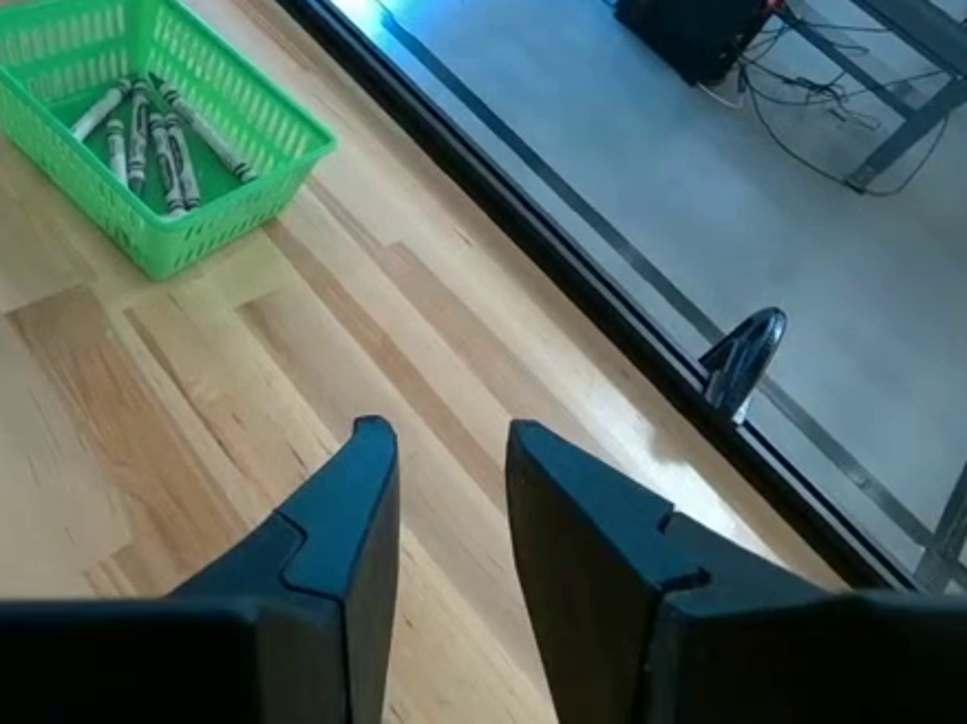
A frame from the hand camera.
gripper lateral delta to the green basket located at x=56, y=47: 18.6 centimeters to the left
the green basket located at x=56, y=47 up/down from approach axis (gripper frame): 6.1 centimeters up
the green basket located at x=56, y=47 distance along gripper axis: 29.8 centimeters
